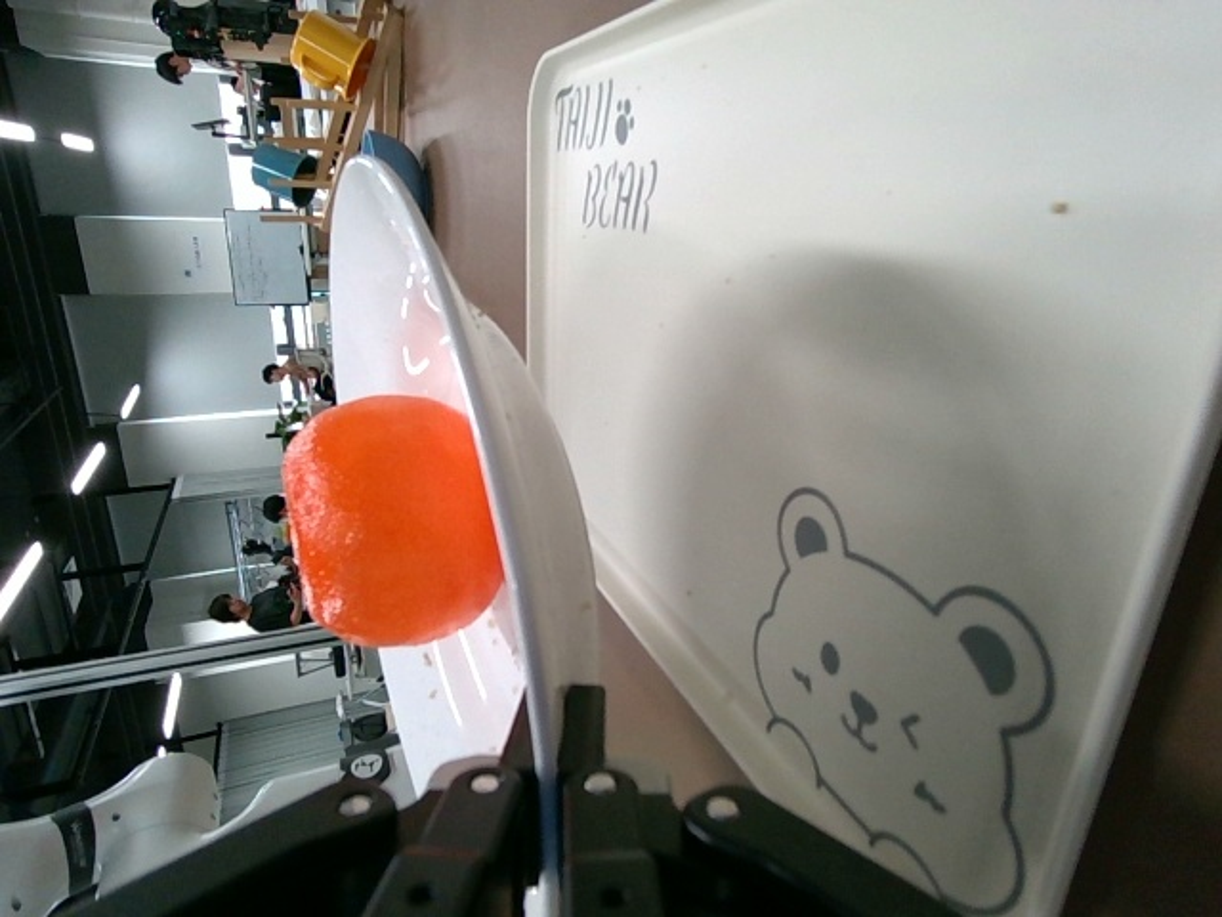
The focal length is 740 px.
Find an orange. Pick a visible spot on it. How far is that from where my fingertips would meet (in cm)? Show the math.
Where the fingertips would meet: at (567, 730), depth ≈ 16.4 cm
Orange: at (396, 553), depth ≈ 17.6 cm
Forward = object depth - fingertip depth = 17.6 - 16.4 = 1.2 cm
Right of the fingertips ≈ -4.2 cm
Down from the fingertips ≈ -3.8 cm
Straight-line distance = sqrt(forward^2 + right^2 + down^2) = sqrt(1.2^2 + (-4.2)^2 + (-3.8)^2) = 5.8 cm
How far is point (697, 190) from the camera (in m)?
0.28
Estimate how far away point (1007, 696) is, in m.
0.17
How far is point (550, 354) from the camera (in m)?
0.45
